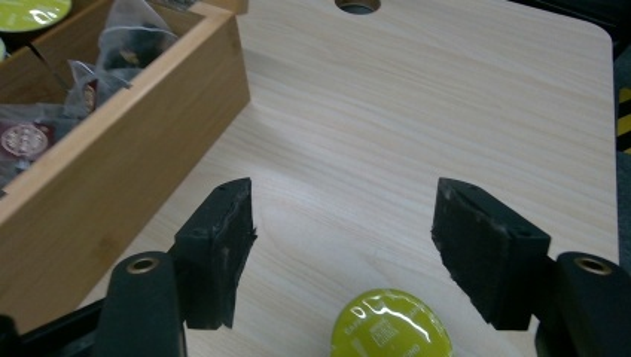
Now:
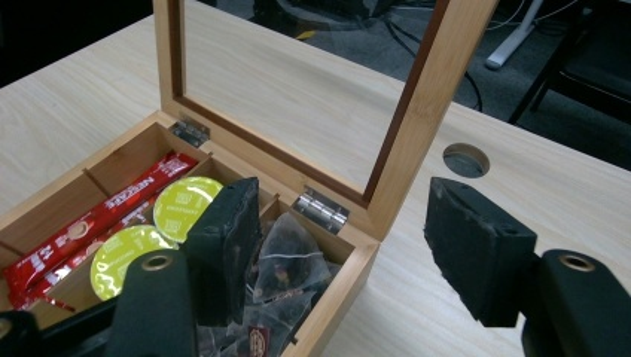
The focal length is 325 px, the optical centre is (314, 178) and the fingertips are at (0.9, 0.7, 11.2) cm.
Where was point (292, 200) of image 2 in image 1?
out of view
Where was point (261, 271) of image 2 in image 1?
[104, 52]
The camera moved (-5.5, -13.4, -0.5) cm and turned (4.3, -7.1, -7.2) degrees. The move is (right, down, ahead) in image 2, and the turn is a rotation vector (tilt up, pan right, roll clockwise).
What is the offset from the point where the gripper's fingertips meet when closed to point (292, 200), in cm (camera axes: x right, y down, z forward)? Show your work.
Same point in image 1: out of view, so can't triangulate
Estimated depth ≈ 23.5 cm
Right of the camera = (x − centre x) × depth ÷ focal length = (292 − 314) × 23.5 ÷ 325 = -1.6 cm
Down from the camera = (y − centre y) × depth ÷ focal length = (200 − 178) × 23.5 ÷ 325 = 1.6 cm
From the fingertips = (right, down, depth) − fingertips = (-1.6, 1.6, 23.5) − (0.9, 0.7, 11.2) = (-2.5, 0.9, 12.3) cm
Is that point where the fingertips would close? no
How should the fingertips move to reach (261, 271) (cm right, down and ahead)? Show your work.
Same point in image 1: (104, 52)
Lens distortion: small
Corrected for the turn = (104, 52) rotated by (-4.3, 7.1, 7.2) degrees = (176, 66)
Disparity in y = 66 − 271 = -205 px
Pixels from centre = 66 − 178 = -112 px
Depth = (focal length × move down − pixels from centre × move ahead) ÷ disparity = (325 × (-13.4) − (-112) × (-0.5)) ÷ (-205) = (-4355 − 56) ÷ (-205) = -4411 ÷ (-205) = 21.5 cm
Right of the camera = (x − centre x) × depth ÷ focal length = (261 − 314) × 21.5 ÷ 325 = -3.5 cm
Down from the camera = (y − centre y) × depth ÷ focal length = (271 − 178) × 21.5 ÷ 325 = 6.2 cm
From the fingertips = (right, down, depth) − fingertips = (-3.5, 6.2, 21.5) − (0.9, 0.7, 11.2) = (-4.4, 5.5, 10.3) cm
Is that point where the fingertips would close? no
